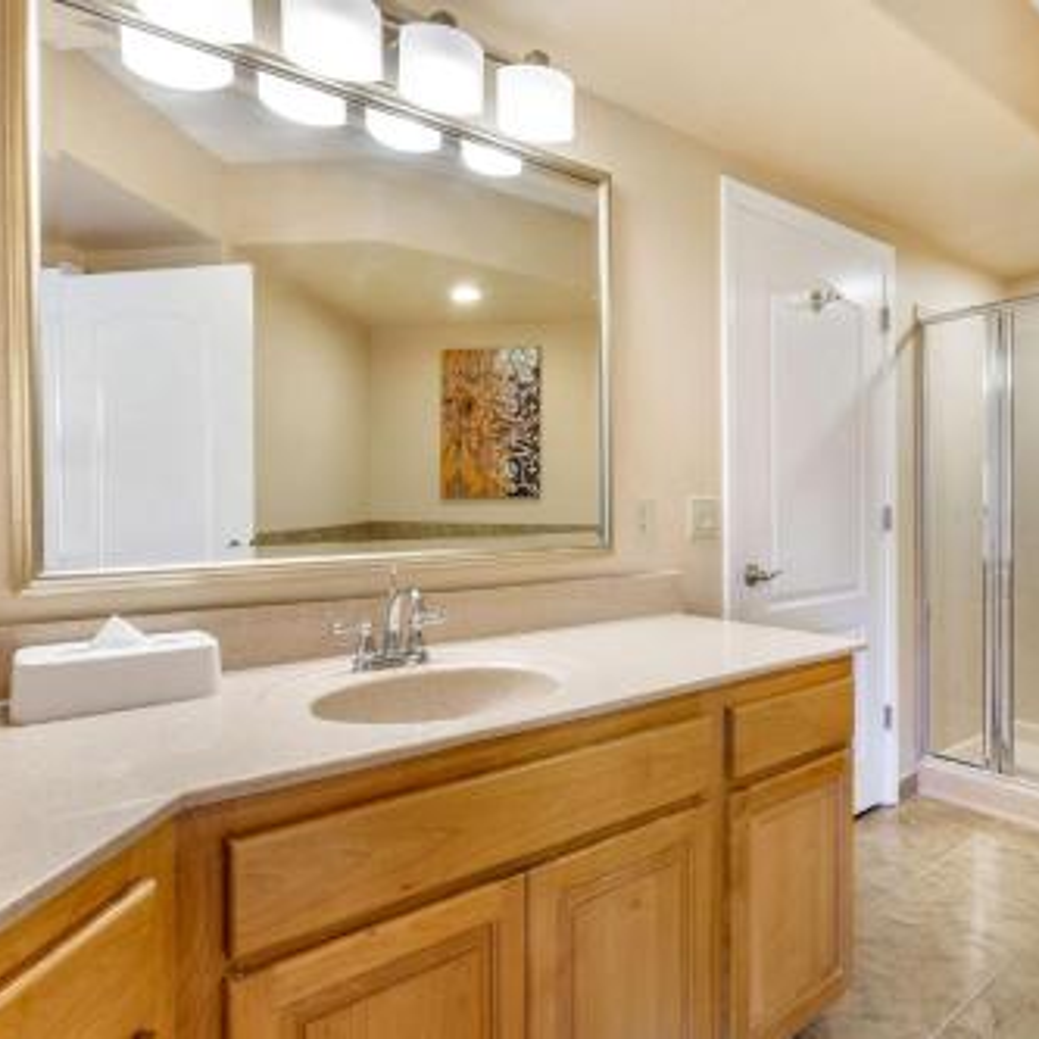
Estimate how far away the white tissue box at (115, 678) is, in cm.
105.9
